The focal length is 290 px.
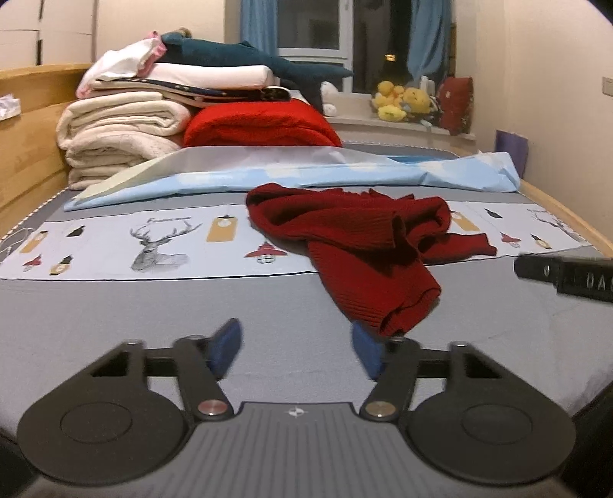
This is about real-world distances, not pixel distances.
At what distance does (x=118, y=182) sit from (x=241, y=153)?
451 mm

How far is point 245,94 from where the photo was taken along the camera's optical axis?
3.146 feet

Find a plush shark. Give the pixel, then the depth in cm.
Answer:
(249, 61), 96.8 cm

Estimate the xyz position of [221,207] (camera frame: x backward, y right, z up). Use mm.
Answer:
(-749, -210, 128)

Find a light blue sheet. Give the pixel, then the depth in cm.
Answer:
(345, 168), 98.0 cm

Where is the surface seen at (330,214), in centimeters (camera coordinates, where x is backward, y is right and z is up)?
(-51.7, 5.8, 7.4)

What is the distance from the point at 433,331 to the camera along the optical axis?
373 mm

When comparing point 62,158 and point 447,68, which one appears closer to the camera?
point 62,158

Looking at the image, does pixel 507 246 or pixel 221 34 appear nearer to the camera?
pixel 507 246

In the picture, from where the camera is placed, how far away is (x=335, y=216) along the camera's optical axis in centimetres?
50.9

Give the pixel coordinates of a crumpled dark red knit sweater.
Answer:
[356,237]

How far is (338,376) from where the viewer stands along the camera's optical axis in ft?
1.07

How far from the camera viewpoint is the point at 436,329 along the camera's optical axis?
37.8 centimetres

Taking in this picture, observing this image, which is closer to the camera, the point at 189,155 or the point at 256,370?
the point at 256,370

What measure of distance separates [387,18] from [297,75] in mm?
1628

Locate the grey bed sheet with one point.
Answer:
(153, 314)

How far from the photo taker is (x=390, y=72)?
6.492 feet

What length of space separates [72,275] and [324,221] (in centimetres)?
54.9

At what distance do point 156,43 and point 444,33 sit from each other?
2073mm

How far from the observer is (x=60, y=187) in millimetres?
921

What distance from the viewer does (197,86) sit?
3.000ft

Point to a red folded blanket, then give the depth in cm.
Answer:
(260, 126), 91.8 cm
